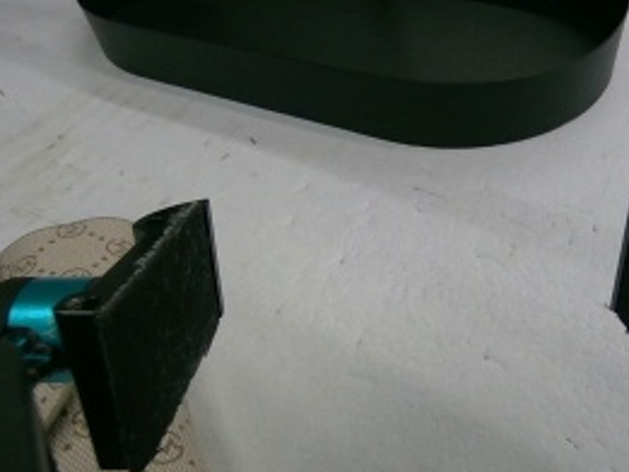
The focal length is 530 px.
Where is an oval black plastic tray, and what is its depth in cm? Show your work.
Position in the image: (437, 59)
Edge pixels: (109, 57), (613, 57)
Span in the image = 613 - 109 = 504 px
Actual span ≈ 24.4 cm
Depth = focal length · actual span / span in the image = 530 · 24.4 / 504 = 25.7 cm
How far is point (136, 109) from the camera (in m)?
0.252
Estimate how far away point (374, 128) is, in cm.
21.8
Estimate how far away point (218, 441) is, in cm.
14.0
